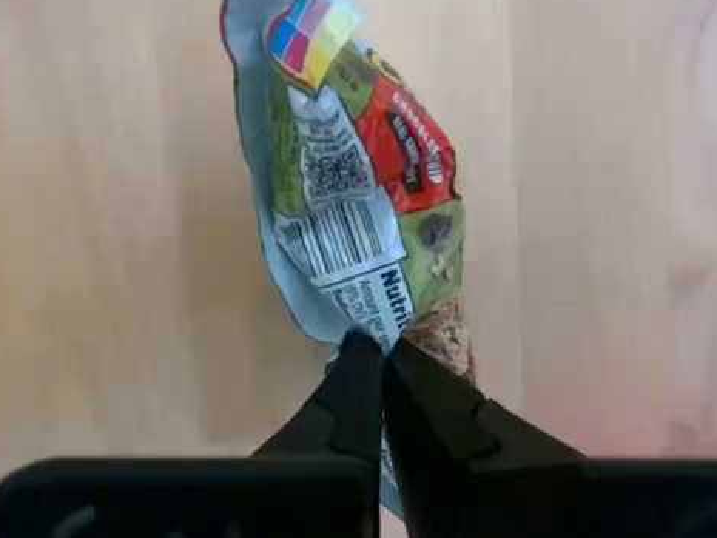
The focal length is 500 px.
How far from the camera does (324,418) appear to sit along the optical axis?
68 millimetres

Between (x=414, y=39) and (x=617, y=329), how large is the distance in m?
0.099

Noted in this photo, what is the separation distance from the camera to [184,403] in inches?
5.05

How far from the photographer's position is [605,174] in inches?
5.50

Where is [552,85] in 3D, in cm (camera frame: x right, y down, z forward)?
(5.1, -4.8, 13.4)

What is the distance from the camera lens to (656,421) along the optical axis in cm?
15.4

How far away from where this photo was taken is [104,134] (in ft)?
0.380

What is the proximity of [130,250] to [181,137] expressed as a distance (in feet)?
0.100

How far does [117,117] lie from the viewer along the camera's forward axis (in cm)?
11.6

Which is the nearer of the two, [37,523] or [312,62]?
[37,523]

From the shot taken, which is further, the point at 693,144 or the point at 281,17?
the point at 693,144

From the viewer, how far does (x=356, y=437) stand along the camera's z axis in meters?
0.063

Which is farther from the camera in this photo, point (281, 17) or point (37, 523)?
point (281, 17)

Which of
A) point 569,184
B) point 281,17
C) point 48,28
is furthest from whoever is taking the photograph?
point 569,184

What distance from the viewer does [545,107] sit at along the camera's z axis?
0.134 metres

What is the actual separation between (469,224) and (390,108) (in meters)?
0.051

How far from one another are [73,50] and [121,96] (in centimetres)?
1.5

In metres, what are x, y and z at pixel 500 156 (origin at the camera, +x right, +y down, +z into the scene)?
(0.037, -0.030, 0.134)

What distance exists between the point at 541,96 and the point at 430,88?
0.030 m

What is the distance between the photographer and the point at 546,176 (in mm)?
137

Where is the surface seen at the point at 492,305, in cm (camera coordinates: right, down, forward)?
(3.7, 1.0, 13.9)

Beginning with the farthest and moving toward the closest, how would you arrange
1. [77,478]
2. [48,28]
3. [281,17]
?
[48,28], [281,17], [77,478]

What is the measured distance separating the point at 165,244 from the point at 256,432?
0.055m
